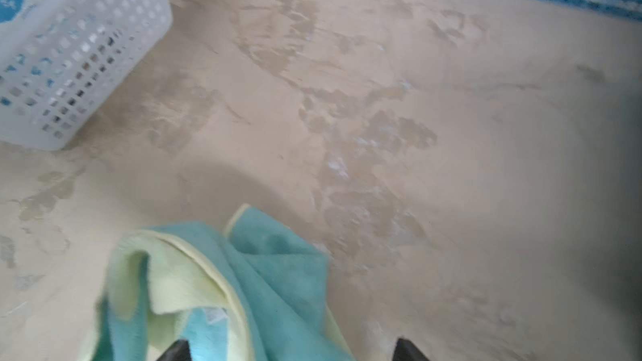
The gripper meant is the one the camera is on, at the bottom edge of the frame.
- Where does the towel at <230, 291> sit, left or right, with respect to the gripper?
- left
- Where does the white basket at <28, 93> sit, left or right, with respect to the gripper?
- left
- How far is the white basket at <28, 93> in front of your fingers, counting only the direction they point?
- ~17.4 cm
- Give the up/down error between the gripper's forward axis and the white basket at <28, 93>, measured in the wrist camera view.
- up: 6.4 cm
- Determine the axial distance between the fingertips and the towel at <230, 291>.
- ~4.5 cm
